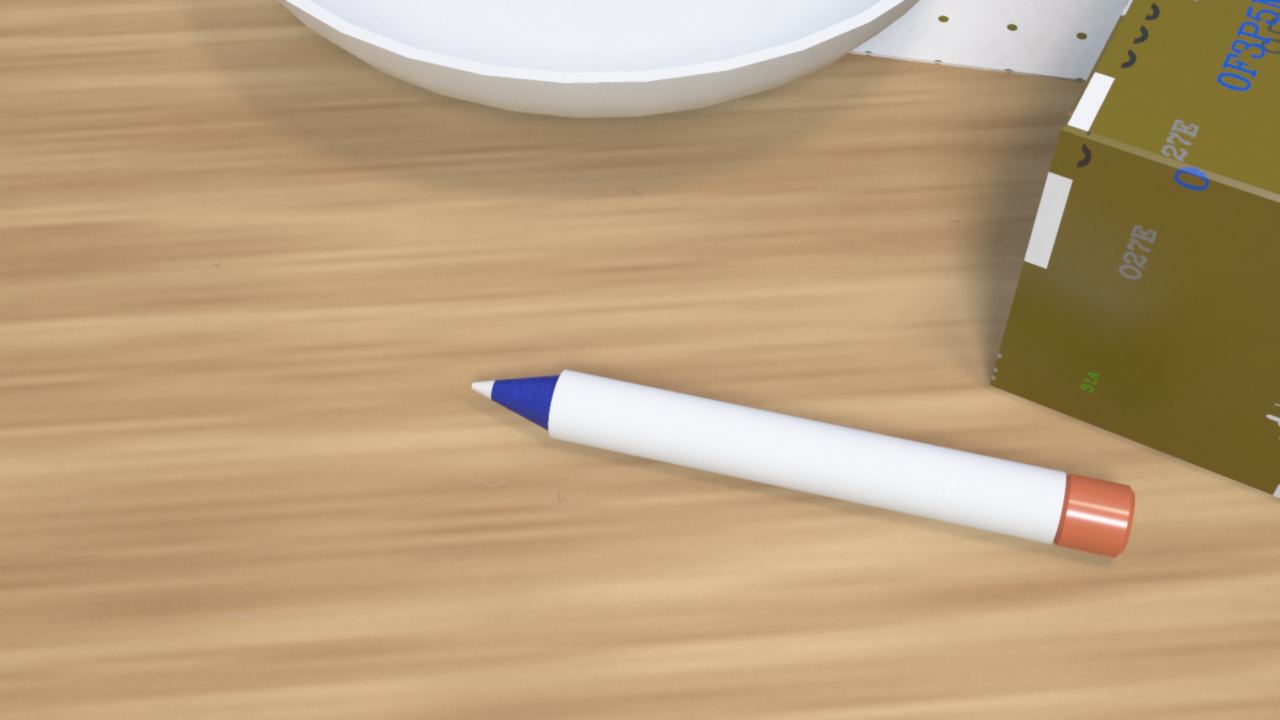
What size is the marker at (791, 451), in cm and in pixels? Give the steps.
Real size ≈ 12.6 cm
Edges: (473, 384), (1131, 523)
Size in the image = √((1131 − 473)² + (523 − 384)²) = 673 px
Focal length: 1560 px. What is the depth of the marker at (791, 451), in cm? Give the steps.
Distance = focal length × real size ÷ size in the image = 1560 × 12.6 ÷ 673 = 29.2 cm
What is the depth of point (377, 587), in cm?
28.7
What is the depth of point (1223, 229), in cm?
25.7
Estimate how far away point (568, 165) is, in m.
0.354
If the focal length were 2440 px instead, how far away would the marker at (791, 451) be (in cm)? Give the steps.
Distance = focal length × real size ÷ size in the image = 2440 × 12.6 ÷ 673 = 45.7 cm
